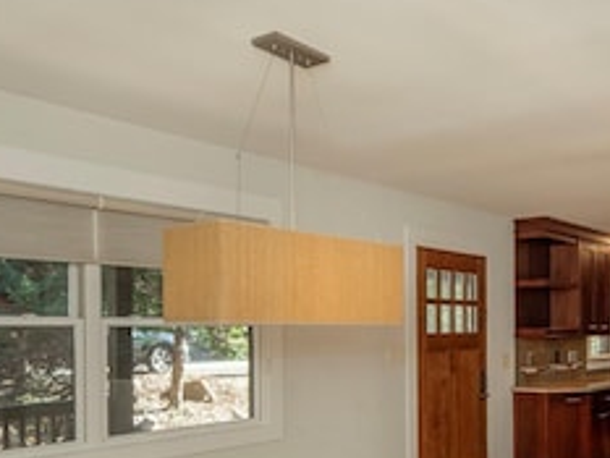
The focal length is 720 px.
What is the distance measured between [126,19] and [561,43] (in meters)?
1.42

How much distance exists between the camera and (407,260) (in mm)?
5251

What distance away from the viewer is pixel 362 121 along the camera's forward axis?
11.9ft

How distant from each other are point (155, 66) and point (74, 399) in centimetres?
160

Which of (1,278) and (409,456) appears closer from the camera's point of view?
(1,278)

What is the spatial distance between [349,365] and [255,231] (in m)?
2.50

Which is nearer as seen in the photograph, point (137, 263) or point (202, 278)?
point (202, 278)

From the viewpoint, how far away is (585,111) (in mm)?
3170

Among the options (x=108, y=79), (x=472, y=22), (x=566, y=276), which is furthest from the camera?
(x=566, y=276)

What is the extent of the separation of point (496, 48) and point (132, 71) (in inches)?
56.6

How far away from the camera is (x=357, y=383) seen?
16.0 ft

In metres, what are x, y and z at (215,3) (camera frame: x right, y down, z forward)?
(-0.23, -0.67, 2.49)

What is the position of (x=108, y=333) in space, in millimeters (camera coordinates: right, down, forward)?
(-884, 530, 3838)

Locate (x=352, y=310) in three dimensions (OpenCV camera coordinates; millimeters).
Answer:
(189, 309, 2758)

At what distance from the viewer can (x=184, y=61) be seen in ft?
9.94

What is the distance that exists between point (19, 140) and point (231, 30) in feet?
4.45

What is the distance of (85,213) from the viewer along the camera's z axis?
12.4 feet

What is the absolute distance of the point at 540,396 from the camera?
6036 mm

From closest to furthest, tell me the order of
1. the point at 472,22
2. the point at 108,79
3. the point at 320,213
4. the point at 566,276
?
1. the point at 472,22
2. the point at 108,79
3. the point at 320,213
4. the point at 566,276

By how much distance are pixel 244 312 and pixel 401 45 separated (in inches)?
42.2

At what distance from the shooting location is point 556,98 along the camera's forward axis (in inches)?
119

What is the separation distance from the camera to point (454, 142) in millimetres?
3885
